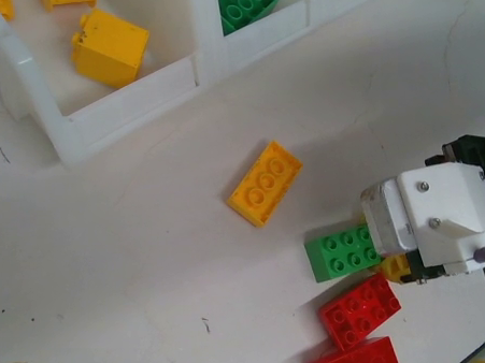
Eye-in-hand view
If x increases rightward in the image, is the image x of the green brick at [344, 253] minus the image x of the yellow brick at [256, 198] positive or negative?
positive
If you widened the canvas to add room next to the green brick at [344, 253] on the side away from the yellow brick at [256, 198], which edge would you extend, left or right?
right
